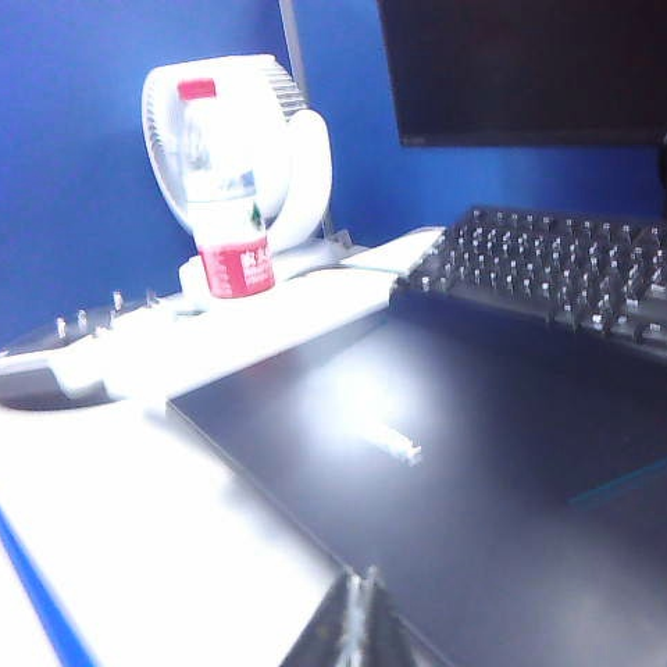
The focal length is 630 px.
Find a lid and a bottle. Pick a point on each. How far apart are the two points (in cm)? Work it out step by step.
Lid: at (192, 89), depth ≈ 53.5 cm
Bottle: at (213, 159), depth ≈ 54.4 cm
Difference across the image ≈ 5.8 cm
Depth difference = 54.4 − 53.5 = 0.9 cm
Straight-line distance = √(difference across the image² + depth difference²) = √(5.8² + 0.9²) = 5.9 cm
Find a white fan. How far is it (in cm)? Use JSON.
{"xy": [285, 135], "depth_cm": 75.1}
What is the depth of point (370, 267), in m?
0.725
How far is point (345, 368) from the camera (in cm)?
44.3
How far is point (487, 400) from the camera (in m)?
0.375
